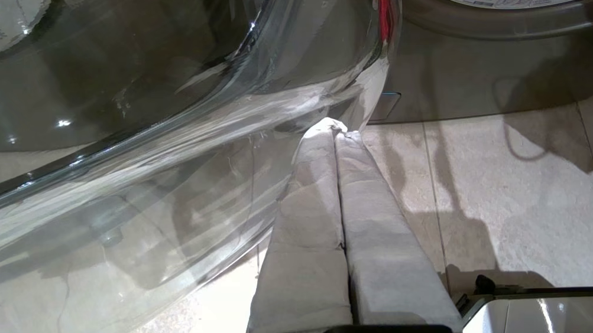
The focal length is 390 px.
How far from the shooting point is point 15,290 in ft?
2.343

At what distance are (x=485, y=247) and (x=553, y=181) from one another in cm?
20.4

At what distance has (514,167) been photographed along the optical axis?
76.7cm

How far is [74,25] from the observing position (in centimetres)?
44.5

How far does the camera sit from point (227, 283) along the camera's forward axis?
710 mm

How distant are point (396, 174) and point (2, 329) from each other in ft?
2.577

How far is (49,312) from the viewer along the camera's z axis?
0.705m

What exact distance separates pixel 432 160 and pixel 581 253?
322 mm

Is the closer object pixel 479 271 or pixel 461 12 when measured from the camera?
pixel 461 12

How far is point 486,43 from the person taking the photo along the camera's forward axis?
514 millimetres

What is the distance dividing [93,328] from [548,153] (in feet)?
3.102

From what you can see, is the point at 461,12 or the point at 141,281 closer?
the point at 461,12

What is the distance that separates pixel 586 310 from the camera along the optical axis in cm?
44.6

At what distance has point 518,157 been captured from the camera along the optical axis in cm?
77.3

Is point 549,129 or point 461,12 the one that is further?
point 549,129

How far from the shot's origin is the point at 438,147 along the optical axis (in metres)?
0.775

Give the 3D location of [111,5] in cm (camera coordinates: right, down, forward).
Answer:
(-20.7, -18.0, 42.2)

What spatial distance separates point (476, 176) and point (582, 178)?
0.719 feet

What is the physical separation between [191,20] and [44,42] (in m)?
0.182

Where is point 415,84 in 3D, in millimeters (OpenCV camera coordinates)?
(193, -133, 619)

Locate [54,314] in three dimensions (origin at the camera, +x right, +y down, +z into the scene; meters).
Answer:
(-0.445, 0.274, 0.703)
